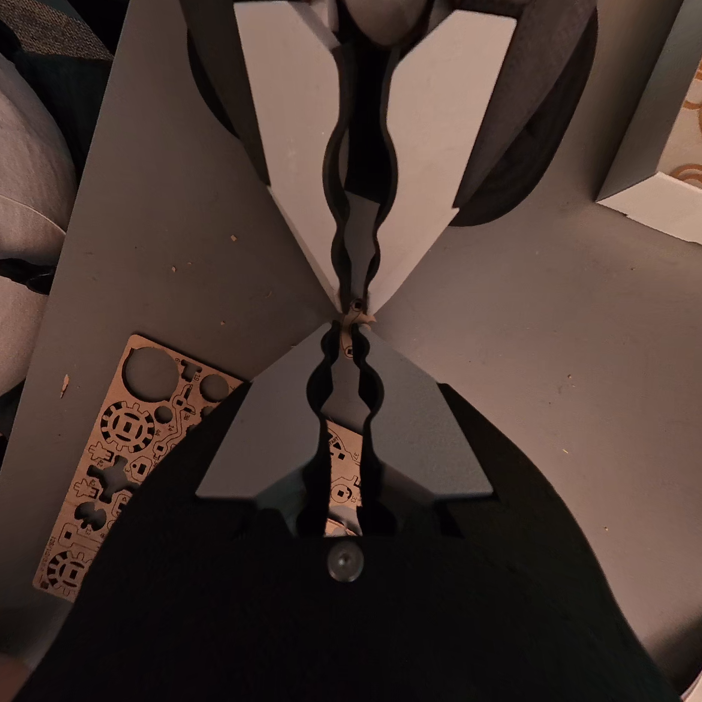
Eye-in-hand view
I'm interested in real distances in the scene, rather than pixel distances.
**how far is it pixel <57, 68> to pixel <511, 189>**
Looks like 417 mm.

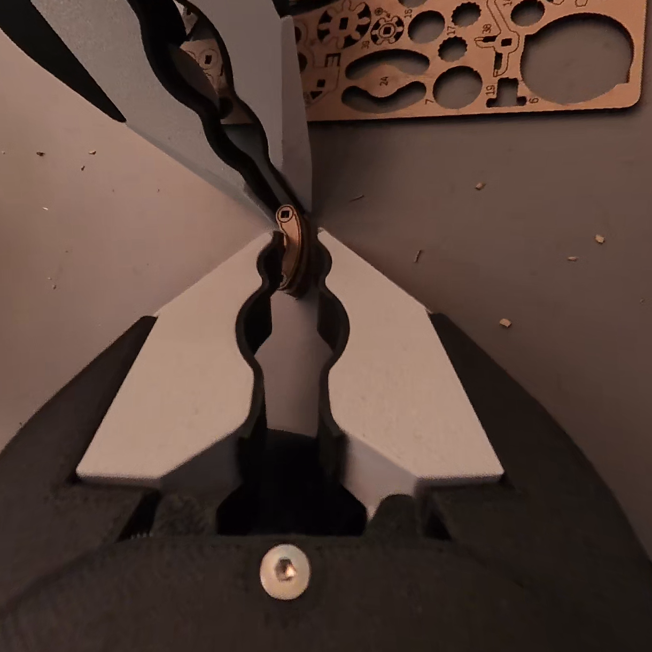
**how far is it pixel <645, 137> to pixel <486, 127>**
Looks like 45 mm.

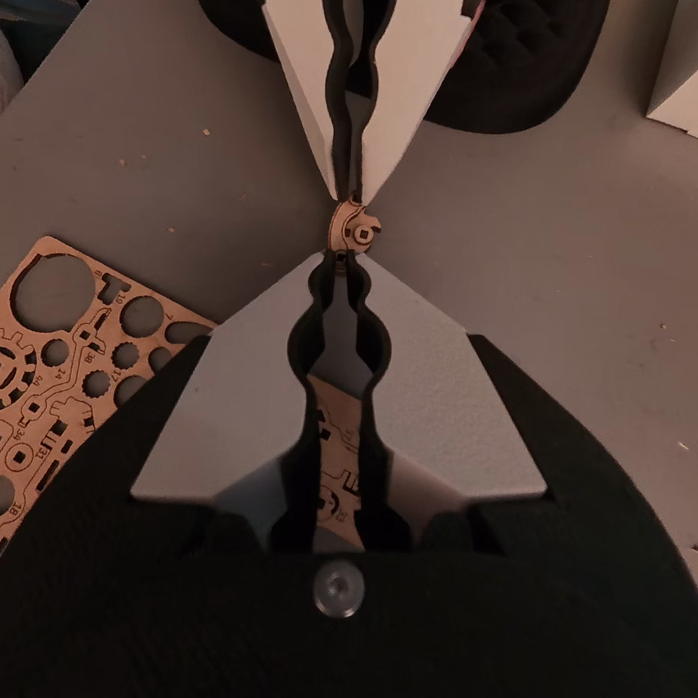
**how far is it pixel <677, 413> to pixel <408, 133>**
Looks like 143 mm.

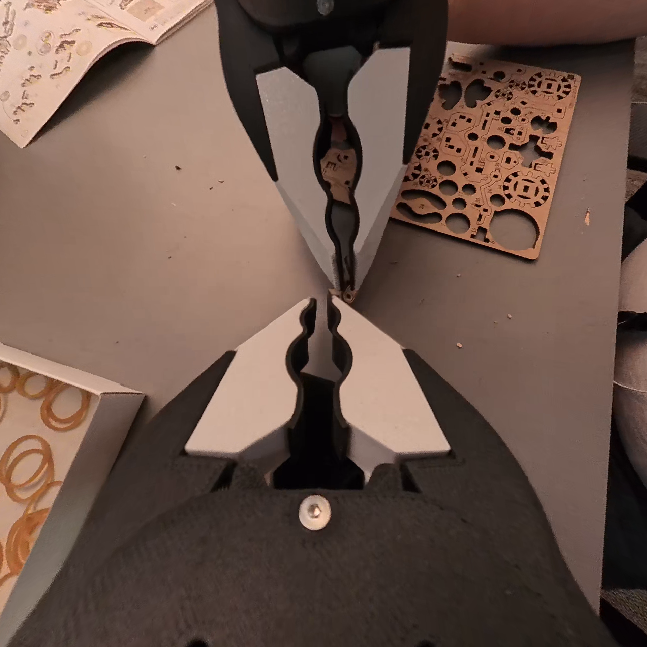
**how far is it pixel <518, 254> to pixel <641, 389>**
Looks like 171 mm.

